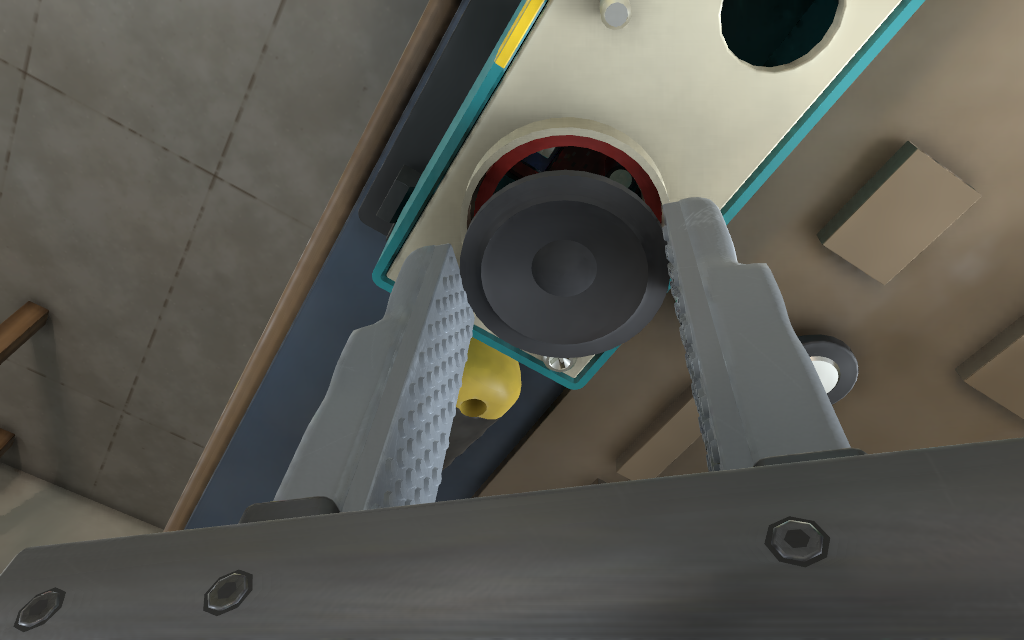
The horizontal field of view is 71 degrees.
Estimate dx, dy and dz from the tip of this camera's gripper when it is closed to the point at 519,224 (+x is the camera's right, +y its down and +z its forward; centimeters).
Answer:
(-0.9, -0.8, -0.6)

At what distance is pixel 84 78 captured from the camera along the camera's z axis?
110.1 centimetres

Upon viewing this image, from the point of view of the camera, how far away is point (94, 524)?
161.4cm

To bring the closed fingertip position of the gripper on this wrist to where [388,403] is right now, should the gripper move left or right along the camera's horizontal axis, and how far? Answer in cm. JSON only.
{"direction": "left", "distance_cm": 2.9}

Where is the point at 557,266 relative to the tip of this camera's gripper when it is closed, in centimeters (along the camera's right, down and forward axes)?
(-0.1, 0.1, -0.2)

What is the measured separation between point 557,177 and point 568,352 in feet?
0.139

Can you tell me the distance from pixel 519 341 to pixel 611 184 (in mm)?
42

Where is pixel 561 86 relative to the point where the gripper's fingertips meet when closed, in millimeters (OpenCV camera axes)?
(0, -39, 3)

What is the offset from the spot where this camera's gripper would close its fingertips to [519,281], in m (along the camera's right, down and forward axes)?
(-0.009, 0.004, 0.002)

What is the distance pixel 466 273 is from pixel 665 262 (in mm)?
42

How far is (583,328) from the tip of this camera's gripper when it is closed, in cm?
1.6

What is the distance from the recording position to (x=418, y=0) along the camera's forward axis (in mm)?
1003

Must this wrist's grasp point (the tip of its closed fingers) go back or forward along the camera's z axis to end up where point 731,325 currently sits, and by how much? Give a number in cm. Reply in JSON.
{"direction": "back", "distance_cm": 5.0}

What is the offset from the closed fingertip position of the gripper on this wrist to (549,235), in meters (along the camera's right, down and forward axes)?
(-0.003, -0.006, -0.004)

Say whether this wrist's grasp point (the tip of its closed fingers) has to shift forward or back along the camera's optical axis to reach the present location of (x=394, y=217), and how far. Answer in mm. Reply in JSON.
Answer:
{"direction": "forward", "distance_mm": 62}

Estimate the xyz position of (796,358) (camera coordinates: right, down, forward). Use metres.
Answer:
(0.037, 0.005, 0.093)

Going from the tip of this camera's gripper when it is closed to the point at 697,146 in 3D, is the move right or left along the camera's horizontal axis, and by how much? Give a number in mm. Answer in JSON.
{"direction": "right", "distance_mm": 31}

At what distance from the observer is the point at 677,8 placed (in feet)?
0.475

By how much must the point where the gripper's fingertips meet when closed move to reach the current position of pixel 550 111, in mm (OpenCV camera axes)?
(-2, -34, 6)

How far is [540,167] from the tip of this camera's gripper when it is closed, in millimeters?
60
